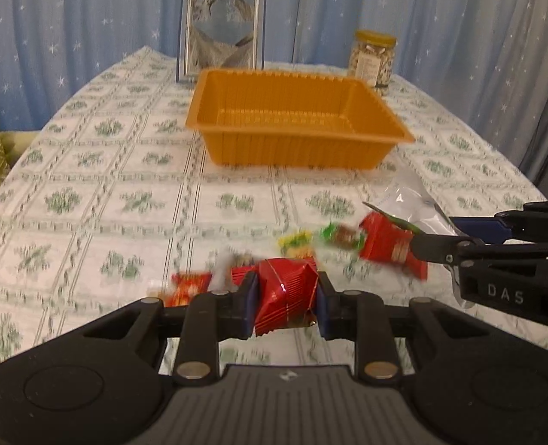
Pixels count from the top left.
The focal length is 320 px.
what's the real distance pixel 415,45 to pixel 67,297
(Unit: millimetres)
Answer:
The distance is about 1123mm.
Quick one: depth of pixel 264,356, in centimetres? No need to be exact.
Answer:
Depth: 21cm.
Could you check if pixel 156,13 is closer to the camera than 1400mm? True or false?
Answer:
True.
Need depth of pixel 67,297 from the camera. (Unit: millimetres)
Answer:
Approximately 221mm.
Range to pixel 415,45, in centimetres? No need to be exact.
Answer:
Its depth is about 87cm.
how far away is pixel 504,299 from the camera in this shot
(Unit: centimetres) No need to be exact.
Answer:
The depth is 11cm.
